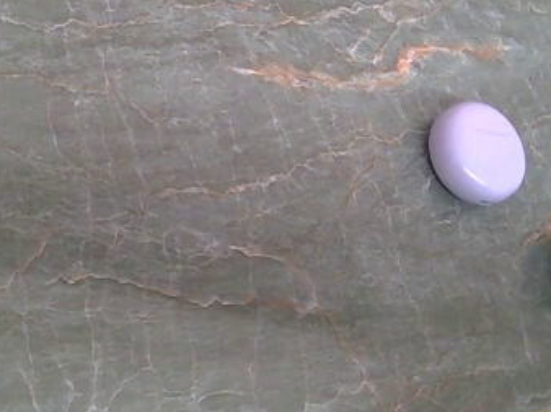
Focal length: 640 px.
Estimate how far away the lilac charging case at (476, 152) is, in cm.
29.5
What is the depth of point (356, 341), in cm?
25.3
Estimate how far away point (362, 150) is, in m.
0.286
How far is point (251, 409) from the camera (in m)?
0.227
